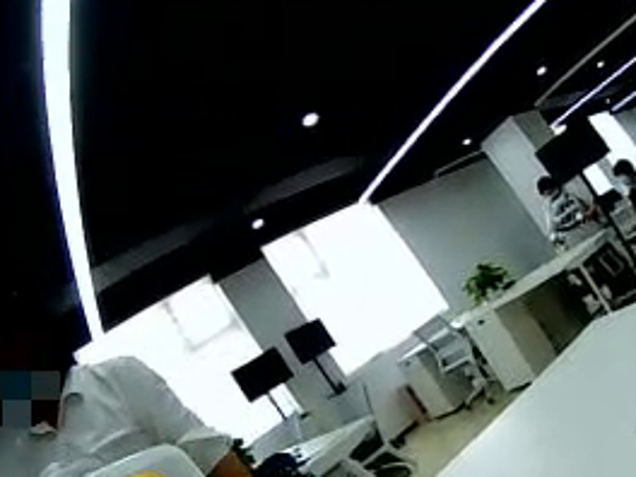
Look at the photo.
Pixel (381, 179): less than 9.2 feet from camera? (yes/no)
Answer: no
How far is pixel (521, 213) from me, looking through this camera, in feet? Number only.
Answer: 21.9
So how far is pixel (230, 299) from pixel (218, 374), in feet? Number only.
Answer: 2.7
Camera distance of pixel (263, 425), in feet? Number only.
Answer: 14.9
